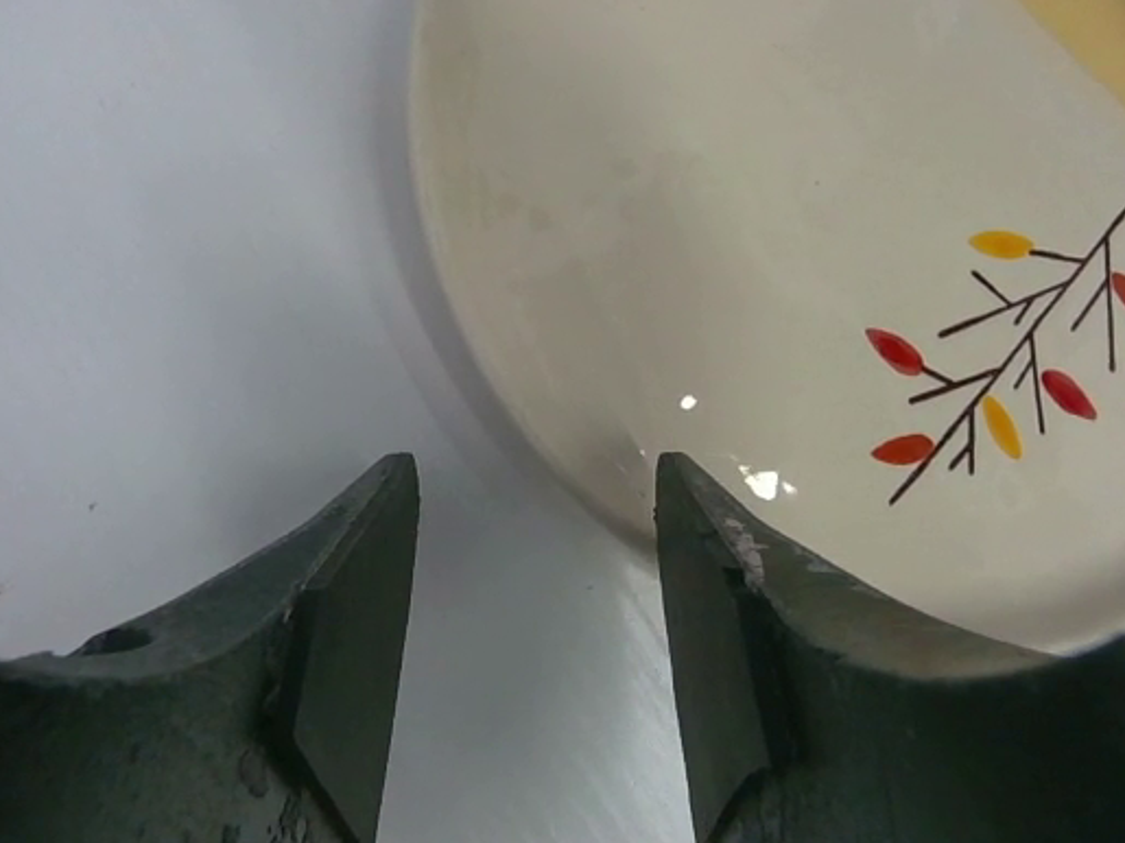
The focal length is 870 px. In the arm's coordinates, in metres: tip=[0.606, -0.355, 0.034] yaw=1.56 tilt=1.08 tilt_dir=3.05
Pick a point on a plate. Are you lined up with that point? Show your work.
Plate: at (791, 199)
Spot straight below the gripper: (507, 489)
Gap right in the picture ≈ 0.053 m
Gap up in the picture ≈ 0.054 m
Picture right, in the arm's axes = (cos(yaw), sin(yaw)) = (cos(1.56), sin(1.56)) = (0.011, 1.000)
Picture up, in the arm's axes = (-sin(yaw), cos(yaw)) = (-1.000, 0.011)
Move = gap right × picture right + gap up × picture up = 0.053 × (0.011, 1.000) + 0.054 × (-1.000, 0.011) = (-0.053, 0.054) m
Target = tip + move = (0.606, -0.355) + (-0.053, 0.054) = (0.553, -0.301) m
Length of the move = √((-0.053)² + 0.054²) = 0.076 m
Lined up (within 0.02 m)? 0.076 ≥ 0.02, so no
